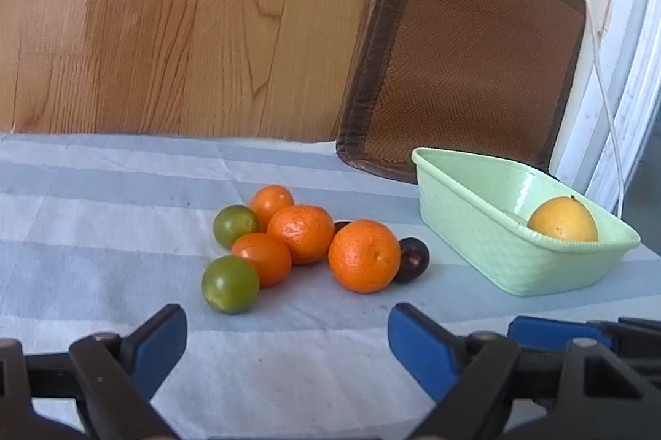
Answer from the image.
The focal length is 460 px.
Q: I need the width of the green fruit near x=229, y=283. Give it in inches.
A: roughly 1.1 inches
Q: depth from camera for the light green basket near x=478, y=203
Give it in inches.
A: Looks like 11.4 inches.
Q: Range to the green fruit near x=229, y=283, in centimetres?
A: Depth: 20.9 centimetres.
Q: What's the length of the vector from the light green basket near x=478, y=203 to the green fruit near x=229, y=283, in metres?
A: I get 0.177 metres.
